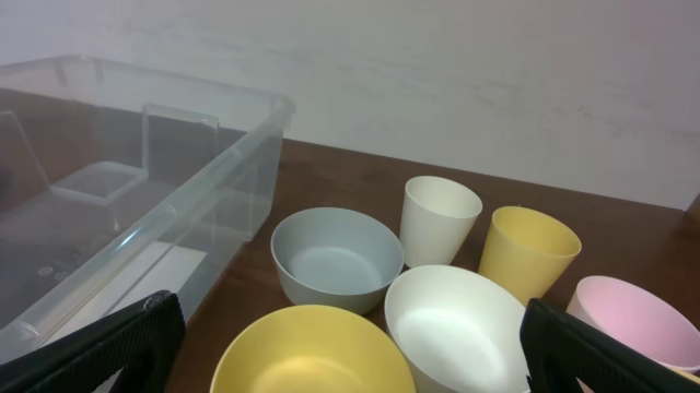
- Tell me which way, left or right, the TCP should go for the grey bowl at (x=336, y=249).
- left
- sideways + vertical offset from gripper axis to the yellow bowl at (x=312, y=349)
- 2.6cm left, 14.2cm down
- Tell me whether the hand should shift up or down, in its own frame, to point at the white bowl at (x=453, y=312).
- down
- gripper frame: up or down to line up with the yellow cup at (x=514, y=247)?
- down
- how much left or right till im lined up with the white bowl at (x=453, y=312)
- 9.5cm right
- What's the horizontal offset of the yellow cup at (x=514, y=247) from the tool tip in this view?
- 14.1cm right
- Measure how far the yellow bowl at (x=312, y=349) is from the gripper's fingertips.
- 18.7cm
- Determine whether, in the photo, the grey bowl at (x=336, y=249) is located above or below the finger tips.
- above
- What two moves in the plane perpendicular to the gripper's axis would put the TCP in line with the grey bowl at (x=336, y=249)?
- 1.3cm left, 14.0cm down
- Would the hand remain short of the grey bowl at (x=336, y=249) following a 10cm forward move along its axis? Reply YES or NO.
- YES
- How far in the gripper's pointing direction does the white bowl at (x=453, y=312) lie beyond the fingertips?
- 17.5cm
